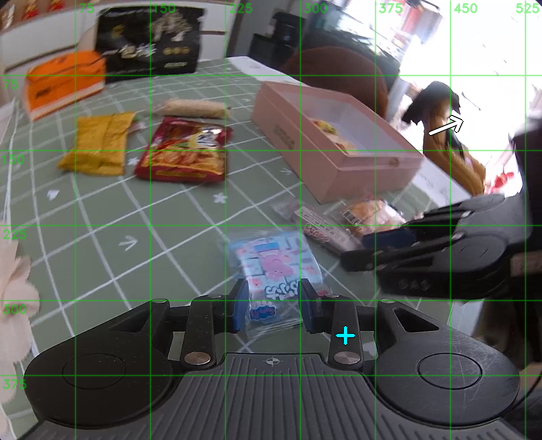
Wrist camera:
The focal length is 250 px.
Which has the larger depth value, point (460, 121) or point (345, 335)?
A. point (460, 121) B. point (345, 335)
A.
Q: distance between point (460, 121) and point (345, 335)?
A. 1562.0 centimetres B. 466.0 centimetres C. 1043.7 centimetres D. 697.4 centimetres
B.
